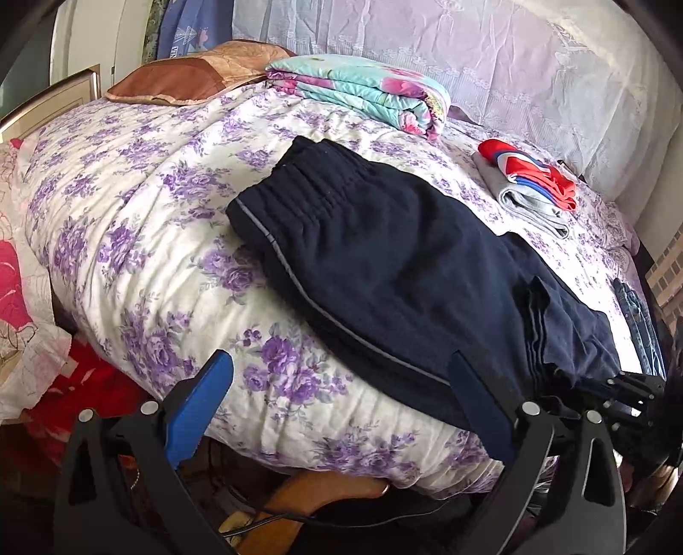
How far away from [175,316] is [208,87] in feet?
1.663

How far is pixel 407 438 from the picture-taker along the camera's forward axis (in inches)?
5.51

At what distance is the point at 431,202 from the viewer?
203mm

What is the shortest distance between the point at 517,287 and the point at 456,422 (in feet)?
0.562

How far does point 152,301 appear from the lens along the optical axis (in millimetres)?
137

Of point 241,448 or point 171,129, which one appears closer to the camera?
point 241,448

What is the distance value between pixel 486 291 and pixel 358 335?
141 mm

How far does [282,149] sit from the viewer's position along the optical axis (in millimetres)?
298

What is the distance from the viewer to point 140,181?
19.2cm

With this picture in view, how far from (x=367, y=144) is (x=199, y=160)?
25.5 cm

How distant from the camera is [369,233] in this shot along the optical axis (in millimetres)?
174

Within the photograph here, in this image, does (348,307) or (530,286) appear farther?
(530,286)

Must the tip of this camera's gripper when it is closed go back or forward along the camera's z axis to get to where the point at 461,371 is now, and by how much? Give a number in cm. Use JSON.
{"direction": "back", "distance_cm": 3.8}

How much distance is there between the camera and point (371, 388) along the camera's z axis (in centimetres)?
14.4

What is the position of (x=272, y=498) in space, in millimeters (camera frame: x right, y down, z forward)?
(-55, 179, 155)

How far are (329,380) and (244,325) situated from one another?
59mm

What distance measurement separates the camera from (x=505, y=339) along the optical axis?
189 mm

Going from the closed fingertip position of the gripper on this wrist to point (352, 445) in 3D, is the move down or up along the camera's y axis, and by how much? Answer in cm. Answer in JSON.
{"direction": "down", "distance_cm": 6.7}

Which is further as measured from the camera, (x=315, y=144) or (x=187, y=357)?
(x=315, y=144)

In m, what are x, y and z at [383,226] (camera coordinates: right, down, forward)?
(0.030, -0.037, 0.179)

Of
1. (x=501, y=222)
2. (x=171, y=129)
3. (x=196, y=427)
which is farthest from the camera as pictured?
(x=501, y=222)

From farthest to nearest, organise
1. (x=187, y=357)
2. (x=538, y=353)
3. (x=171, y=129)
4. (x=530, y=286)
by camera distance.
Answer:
(x=171, y=129) → (x=530, y=286) → (x=538, y=353) → (x=187, y=357)

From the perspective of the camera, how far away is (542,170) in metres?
0.402

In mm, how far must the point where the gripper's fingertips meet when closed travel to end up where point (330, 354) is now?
20

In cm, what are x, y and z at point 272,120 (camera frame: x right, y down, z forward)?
(-10.8, -25.4, 35.2)

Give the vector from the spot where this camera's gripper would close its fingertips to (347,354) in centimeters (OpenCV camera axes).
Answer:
(0.4, 0.7, 1.3)

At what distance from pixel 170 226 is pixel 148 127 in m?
0.286
